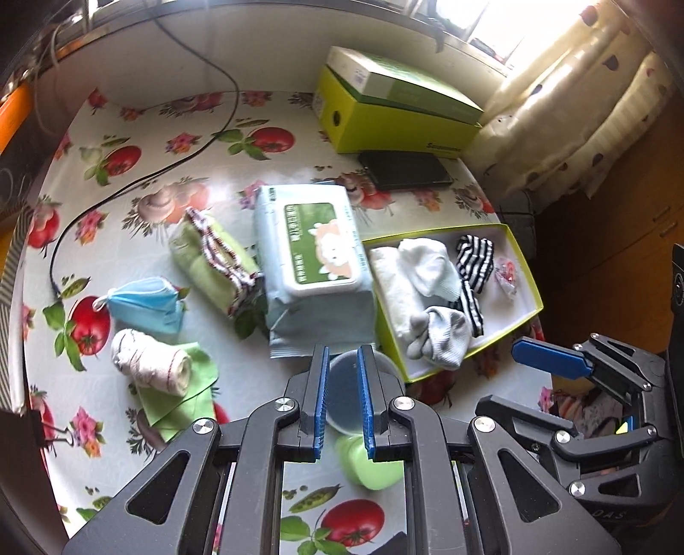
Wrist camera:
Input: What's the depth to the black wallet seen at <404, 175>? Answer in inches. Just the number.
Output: 14.6
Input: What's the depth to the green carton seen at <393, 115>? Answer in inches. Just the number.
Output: 12.5
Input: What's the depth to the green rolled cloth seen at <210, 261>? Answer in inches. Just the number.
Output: 8.2
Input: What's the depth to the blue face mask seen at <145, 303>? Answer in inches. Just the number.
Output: 7.6
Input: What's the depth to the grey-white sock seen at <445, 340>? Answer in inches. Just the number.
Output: 8.8
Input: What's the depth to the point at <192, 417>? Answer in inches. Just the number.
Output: 7.3
